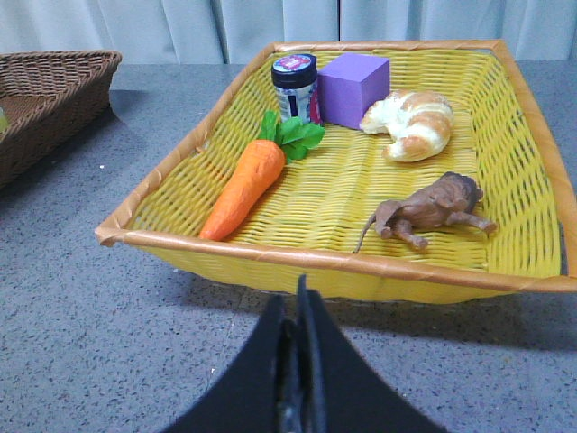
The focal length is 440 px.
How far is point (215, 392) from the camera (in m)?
0.072
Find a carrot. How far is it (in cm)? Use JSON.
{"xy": [245, 185], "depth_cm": 38.1}
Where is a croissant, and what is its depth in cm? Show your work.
Pixel: (410, 123)
Opposite edges: (360, 126), (453, 126)
Size in the image = 453 - 360 = 93 px
Physical size ≈ 9.5 cm
Depth = focal length * physical size / size in the image = 440 * 9.5 / 93 = 44.9 cm
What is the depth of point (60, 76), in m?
0.646
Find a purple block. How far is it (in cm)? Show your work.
Pixel: (353, 87)
Opposite edges: (354, 53), (354, 128)
Size in the image = 128 - 53 = 75 px
Physical size ≈ 8.6 cm
Depth = focal length * physical size / size in the image = 440 * 8.6 / 75 = 50.5 cm
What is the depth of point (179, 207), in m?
0.352
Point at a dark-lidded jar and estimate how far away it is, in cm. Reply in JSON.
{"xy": [295, 86], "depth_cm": 45.5}
